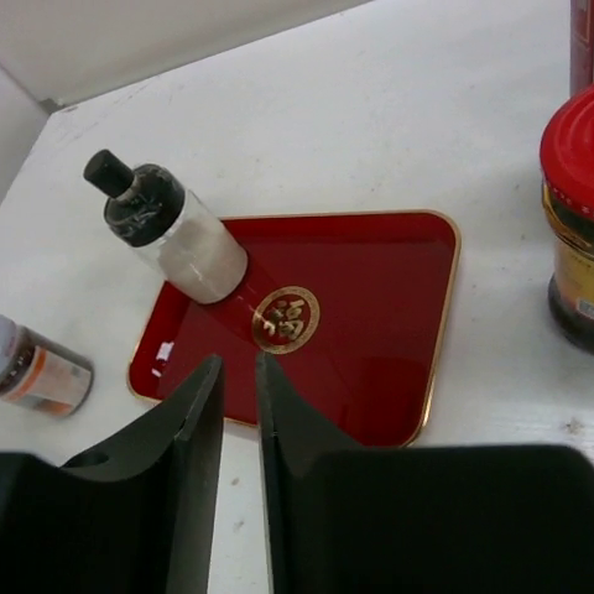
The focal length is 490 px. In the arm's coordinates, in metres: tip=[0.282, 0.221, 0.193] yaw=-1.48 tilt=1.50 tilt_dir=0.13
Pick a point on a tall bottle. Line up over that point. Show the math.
Tall bottle: at (159, 217)
Spot straight below the gripper: (399, 488)
Gap right in the image ≈ -0.101 m
Gap up in the image ≈ 0.166 m
Image right, in the arm's axes = (cos(yaw), sin(yaw)) = (cos(-1.48), sin(-1.48)) = (0.091, -0.996)
Image up, in the arm's axes = (-sin(yaw), cos(yaw)) = (0.996, 0.091)
Move = gap right × image right + gap up × image up = -0.101 × (0.091, -0.996) + 0.166 × (0.996, 0.091) = (0.156, 0.116) m
Target = tip + move = (0.282, 0.221) + (0.156, 0.116) = (0.438, 0.337) m
Distance to move = √(0.156² + 0.116²) = 0.194 m
Lined up already (within 0.02 m)? 0.194 ≥ 0.02, so no
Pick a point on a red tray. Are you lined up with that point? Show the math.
Red tray: at (343, 293)
Spot straight below the gripper: (399, 488)
Gap right in the image ≈ -0.015 m
Gap up in the image ≈ 0.135 m
Image right, in the arm's axes = (cos(yaw), sin(yaw)) = (cos(-1.48), sin(-1.48)) = (0.091, -0.996)
Image up, in the arm's axes = (-sin(yaw), cos(yaw)) = (0.996, 0.091)
Move = gap right × image right + gap up × image up = -0.015 × (0.091, -0.996) + 0.135 × (0.996, 0.091) = (0.133, 0.027) m
Target = tip + move = (0.282, 0.221) + (0.133, 0.027) = (0.415, 0.248) m
Distance to move = √(0.133² + 0.027²) = 0.136 m
Lined up (within 0.02 m)? 0.136 ≥ 0.02, so no
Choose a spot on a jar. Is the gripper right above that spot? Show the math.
Jar: at (8, 361)
Spot straight below the gripper: (399, 488)
Gap right in the image ≈ -0.257 m
Gap up in the image ≈ 0.108 m
Image right, in the arm's axes = (cos(yaw), sin(yaw)) = (cos(-1.48), sin(-1.48)) = (0.091, -0.996)
Image up, in the arm's axes = (-sin(yaw), cos(yaw)) = (0.996, 0.091)
Move = gap right × image right + gap up × image up = -0.257 × (0.091, -0.996) + 0.108 × (0.996, 0.091) = (0.084, 0.266) m
Target = tip + move = (0.282, 0.221) + (0.084, 0.266) = (0.366, 0.487) m
Distance to move = √(0.084² + 0.266²) = 0.279 m
Lined up (within 0.02 m)? 0.279 ≥ 0.02, so no
